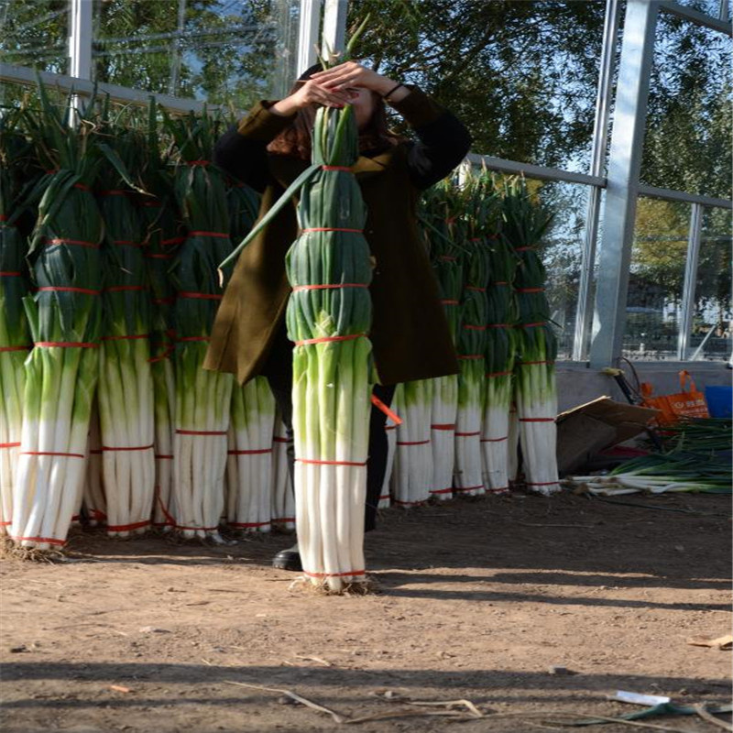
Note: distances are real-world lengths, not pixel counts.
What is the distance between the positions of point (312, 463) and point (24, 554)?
111 centimetres

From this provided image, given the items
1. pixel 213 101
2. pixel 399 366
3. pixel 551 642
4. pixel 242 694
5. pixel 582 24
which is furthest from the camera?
pixel 582 24

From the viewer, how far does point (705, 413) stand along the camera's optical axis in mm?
8078

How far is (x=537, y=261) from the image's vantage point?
5.53m

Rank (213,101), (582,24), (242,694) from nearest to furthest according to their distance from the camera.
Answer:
(242,694) → (213,101) → (582,24)

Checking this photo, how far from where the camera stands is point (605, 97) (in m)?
8.09

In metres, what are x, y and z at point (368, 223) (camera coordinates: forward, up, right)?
(3.30, 0.47, 0.01)

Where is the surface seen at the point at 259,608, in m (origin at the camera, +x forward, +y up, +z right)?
(2.90, -0.69, -0.30)

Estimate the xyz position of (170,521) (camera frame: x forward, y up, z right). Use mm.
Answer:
(3920, -599, -755)

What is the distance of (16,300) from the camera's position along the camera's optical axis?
356 cm

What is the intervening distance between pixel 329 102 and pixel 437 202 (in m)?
1.99

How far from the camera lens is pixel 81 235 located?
3.54 m

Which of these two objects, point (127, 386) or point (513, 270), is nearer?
point (127, 386)

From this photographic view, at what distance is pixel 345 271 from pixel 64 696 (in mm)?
1468

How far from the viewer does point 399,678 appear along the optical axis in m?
2.31

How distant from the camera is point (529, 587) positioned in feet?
11.0

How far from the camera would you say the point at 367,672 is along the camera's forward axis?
234 centimetres

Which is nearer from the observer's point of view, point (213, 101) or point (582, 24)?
point (213, 101)

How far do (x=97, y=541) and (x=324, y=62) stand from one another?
75.2 inches

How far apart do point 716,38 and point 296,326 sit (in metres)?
7.40

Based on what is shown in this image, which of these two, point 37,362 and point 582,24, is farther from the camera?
point 582,24

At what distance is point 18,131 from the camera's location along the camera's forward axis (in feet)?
11.9

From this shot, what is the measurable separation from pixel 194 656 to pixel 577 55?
22.1 feet
